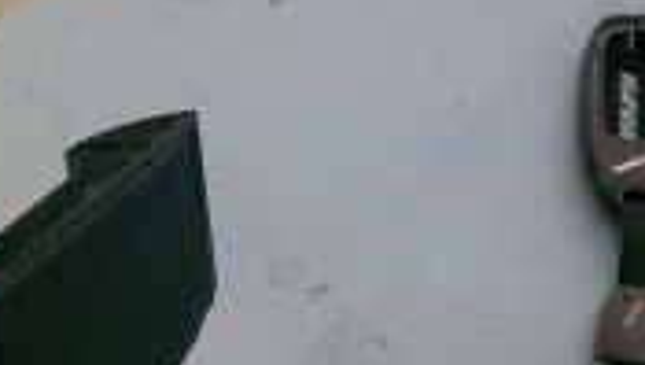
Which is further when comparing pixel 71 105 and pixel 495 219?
pixel 71 105

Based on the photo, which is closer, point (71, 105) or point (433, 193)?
point (433, 193)

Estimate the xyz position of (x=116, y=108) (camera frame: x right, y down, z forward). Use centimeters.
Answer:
(-7.5, -2.9, 32.3)

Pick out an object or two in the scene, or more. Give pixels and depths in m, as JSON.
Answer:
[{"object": "key fob", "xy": [643, 116], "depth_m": 0.247}]

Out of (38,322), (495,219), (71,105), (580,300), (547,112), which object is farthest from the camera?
(71,105)

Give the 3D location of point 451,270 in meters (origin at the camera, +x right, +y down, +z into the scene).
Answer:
(0.040, 0.027, 0.245)

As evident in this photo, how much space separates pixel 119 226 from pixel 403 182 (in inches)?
7.77

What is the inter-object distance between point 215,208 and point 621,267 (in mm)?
134

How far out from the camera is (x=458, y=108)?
285mm

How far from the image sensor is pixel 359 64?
0.31 meters

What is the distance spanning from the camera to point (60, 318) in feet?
0.23

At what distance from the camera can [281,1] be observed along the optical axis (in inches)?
13.55

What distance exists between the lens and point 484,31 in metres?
0.31

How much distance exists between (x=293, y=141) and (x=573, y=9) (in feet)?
0.40

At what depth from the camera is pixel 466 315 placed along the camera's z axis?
0.23 meters

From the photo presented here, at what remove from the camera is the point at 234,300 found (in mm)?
256

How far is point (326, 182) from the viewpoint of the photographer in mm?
278

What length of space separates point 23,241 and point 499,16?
269 millimetres
